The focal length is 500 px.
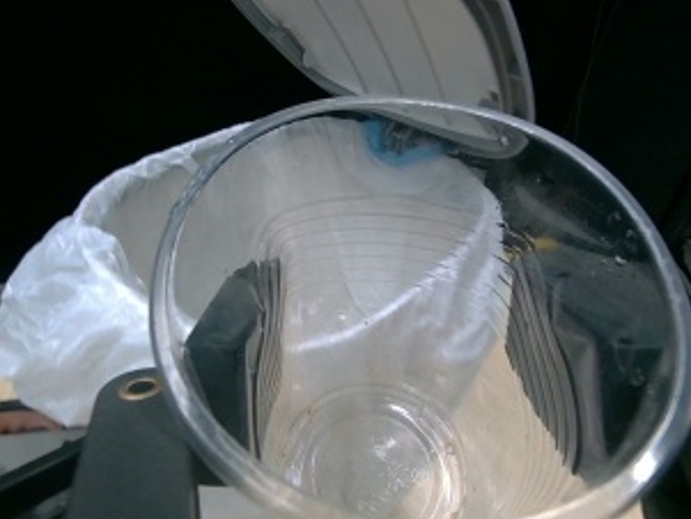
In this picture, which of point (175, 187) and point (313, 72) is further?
point (313, 72)

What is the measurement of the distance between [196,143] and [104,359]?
160 mm

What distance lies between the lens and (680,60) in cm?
127.9

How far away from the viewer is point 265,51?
1.074m

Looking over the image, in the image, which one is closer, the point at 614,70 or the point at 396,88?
the point at 396,88

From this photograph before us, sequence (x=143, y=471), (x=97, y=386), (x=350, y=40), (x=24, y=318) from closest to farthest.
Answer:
(x=143, y=471), (x=97, y=386), (x=24, y=318), (x=350, y=40)

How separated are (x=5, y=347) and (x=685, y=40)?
1553mm

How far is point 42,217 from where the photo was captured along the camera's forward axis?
108.6 cm

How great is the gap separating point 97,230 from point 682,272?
191.0cm

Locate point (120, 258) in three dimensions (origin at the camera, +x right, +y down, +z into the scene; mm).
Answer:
(-102, -1, 227)

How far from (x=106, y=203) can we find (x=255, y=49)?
2.953ft

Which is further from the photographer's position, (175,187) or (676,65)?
(676,65)

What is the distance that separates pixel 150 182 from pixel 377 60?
0.490 feet

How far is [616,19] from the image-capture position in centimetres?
129.1

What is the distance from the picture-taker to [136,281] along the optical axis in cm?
21.6

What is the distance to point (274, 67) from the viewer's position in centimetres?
110.1

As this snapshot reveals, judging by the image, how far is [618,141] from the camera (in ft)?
4.923

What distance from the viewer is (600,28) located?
1.330 meters

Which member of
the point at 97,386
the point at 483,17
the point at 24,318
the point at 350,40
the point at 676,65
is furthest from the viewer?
the point at 676,65

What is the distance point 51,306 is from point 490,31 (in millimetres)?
219

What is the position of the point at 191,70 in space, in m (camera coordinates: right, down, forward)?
(-0.315, -0.389, 1.028)

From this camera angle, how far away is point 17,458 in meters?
0.239

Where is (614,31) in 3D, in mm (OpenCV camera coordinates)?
(713, -607, 1311)
